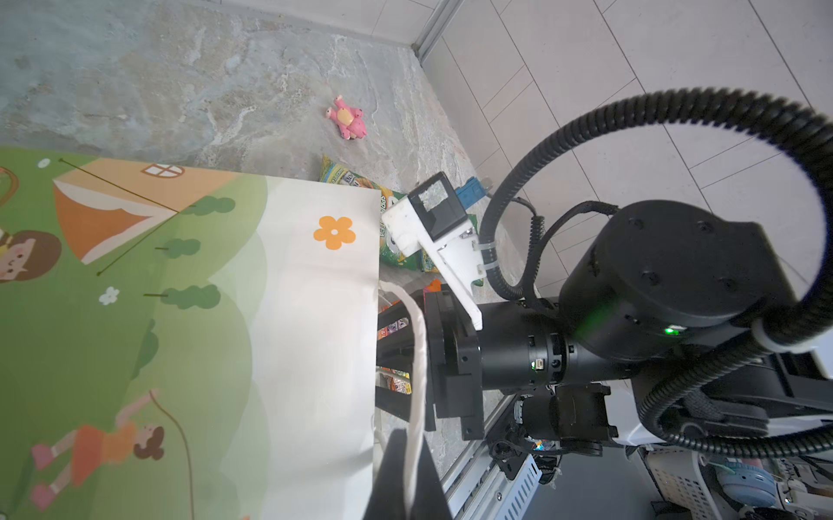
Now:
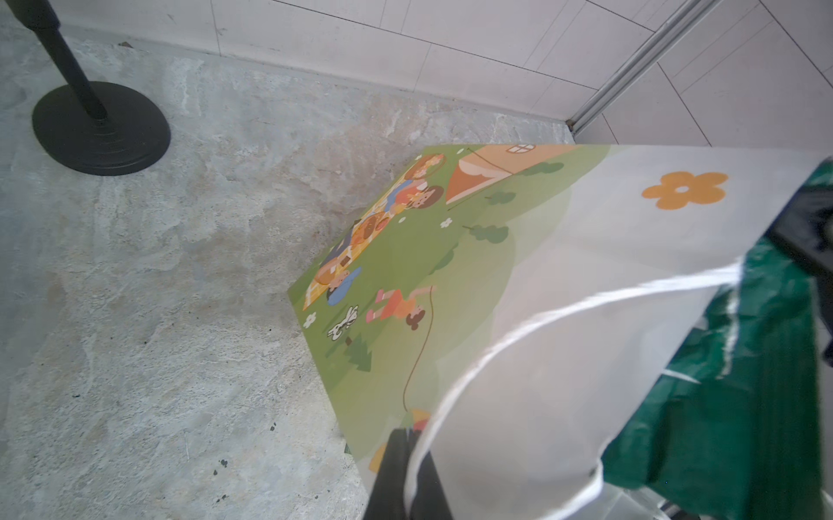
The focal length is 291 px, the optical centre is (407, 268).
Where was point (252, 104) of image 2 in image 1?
out of view
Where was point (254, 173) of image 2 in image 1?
out of view
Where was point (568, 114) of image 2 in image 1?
[412, 36]
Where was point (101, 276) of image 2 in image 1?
out of view
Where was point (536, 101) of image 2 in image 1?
[377, 21]
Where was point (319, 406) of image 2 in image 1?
hidden
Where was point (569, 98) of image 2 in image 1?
[409, 18]
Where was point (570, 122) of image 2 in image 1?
[415, 46]
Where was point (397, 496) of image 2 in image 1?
on the gripper
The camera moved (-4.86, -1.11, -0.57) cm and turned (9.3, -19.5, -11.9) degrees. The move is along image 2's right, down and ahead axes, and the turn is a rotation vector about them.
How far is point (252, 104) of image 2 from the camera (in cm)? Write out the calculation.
In image 1: out of view, so can't triangulate
Depth ≈ 40.8 cm
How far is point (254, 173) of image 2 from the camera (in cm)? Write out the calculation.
In image 1: out of view, so can't triangulate
Depth ≈ 37.3 cm
